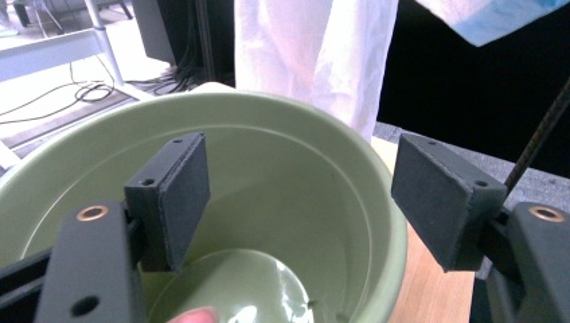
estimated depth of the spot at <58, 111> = 170.7 cm
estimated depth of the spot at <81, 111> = 171.5 cm
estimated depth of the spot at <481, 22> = 20.9 cm
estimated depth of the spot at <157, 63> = 227.0 cm
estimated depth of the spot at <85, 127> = 19.8 cm
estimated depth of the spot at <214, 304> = 29.9 cm
